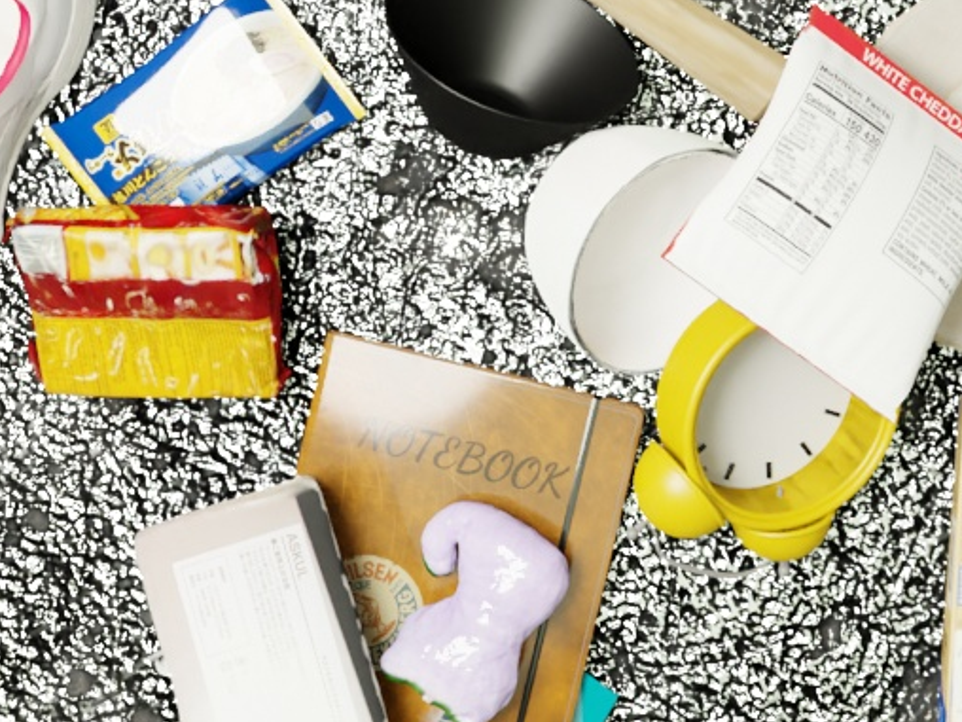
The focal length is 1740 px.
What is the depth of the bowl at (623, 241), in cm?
80.6
